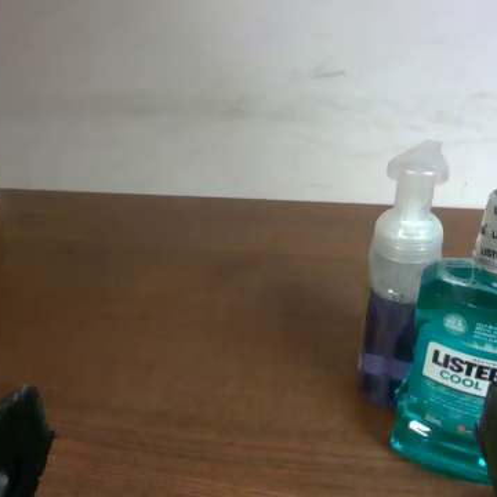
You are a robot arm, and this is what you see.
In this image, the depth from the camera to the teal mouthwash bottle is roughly 8.6 in.
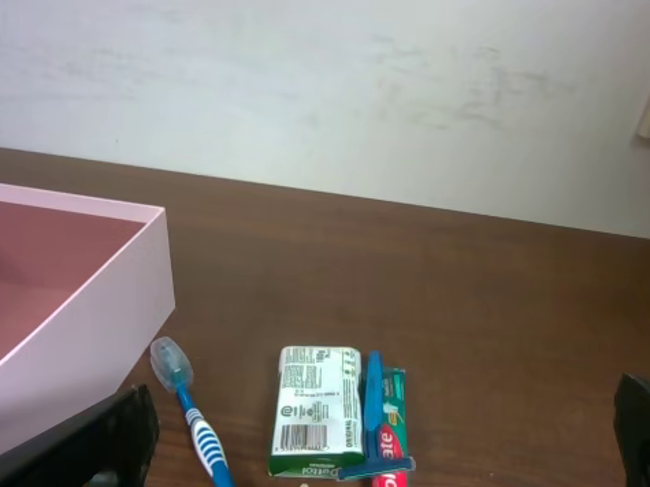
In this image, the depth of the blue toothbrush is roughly 10.5 in.
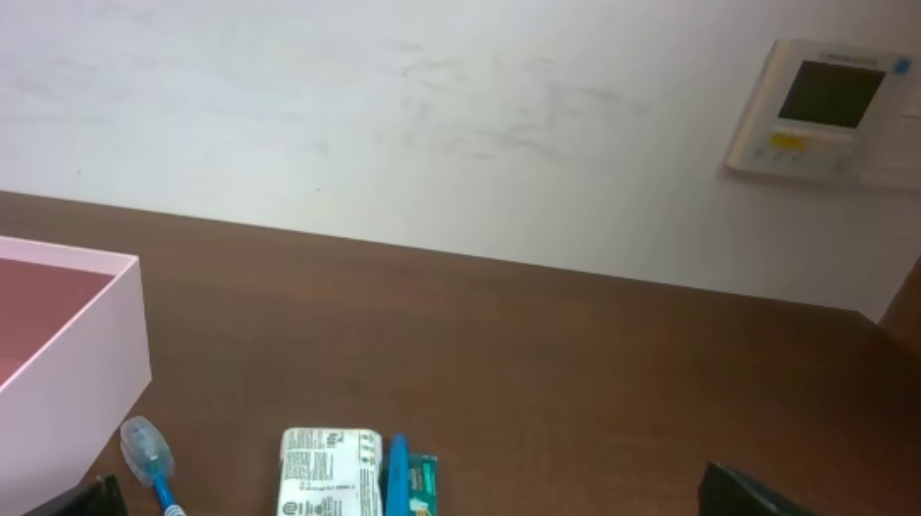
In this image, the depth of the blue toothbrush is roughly 10.5 in.
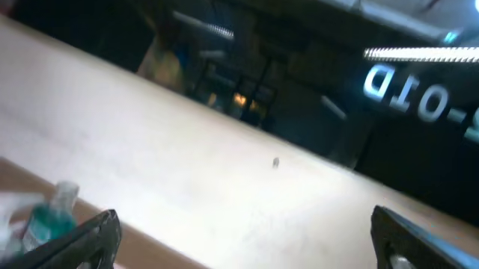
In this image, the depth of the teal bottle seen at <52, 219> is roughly 13.1 in.
